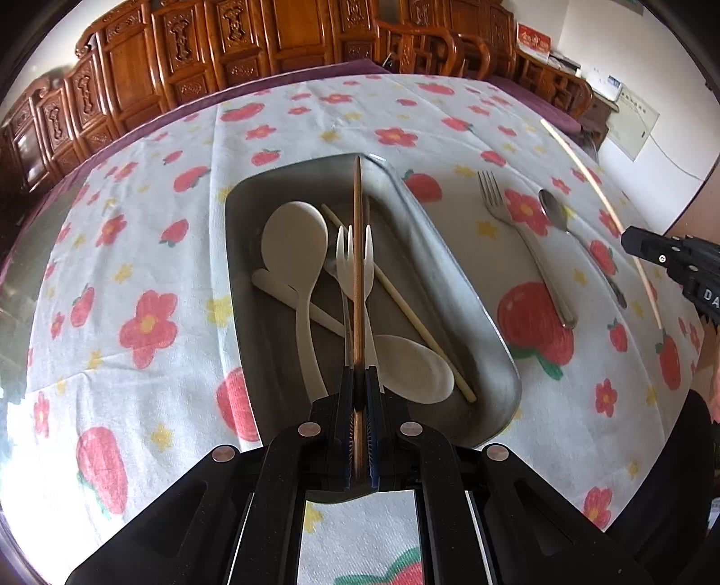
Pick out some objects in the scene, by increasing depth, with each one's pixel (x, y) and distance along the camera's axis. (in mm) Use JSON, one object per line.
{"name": "white plastic spoon", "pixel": [412, 371], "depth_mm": 150}
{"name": "white plastic fork", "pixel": [344, 255], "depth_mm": 173}
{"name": "white plastic spoon", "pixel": [294, 237], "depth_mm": 186}
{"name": "gray metal tray", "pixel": [408, 247], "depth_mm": 203}
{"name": "silver metal spoon", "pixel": [553, 209], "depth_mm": 239}
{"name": "silver metal fork", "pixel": [493, 200], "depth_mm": 250}

